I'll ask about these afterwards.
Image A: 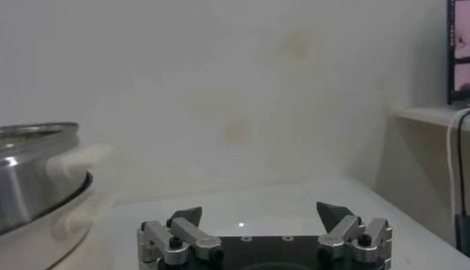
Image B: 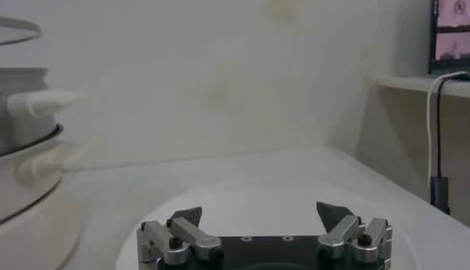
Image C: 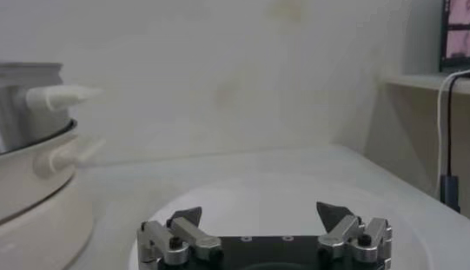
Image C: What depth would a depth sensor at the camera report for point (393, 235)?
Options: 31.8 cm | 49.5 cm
31.8 cm
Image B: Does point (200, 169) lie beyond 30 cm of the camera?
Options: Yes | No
Yes
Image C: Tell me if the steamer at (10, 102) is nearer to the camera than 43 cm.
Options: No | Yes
Yes
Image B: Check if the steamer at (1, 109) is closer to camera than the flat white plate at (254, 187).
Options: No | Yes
Yes
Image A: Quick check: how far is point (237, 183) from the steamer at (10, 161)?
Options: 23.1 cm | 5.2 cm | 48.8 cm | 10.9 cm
48.8 cm
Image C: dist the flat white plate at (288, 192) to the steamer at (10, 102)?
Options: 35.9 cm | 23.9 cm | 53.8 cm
35.9 cm
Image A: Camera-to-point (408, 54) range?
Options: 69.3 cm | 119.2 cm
69.3 cm
